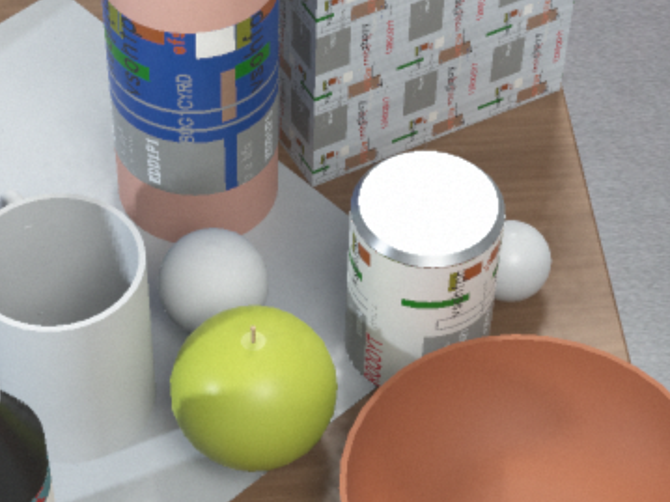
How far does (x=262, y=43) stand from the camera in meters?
0.998

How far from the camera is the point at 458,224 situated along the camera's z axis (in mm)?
952

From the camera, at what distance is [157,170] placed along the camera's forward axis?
1.045 m

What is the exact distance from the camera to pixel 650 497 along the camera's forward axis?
0.968 meters

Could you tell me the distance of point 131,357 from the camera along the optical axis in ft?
3.134

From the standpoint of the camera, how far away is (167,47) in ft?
3.199

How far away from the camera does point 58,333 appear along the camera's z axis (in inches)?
35.90

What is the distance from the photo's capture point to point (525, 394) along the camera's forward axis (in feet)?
3.267

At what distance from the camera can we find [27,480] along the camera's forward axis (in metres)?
0.849
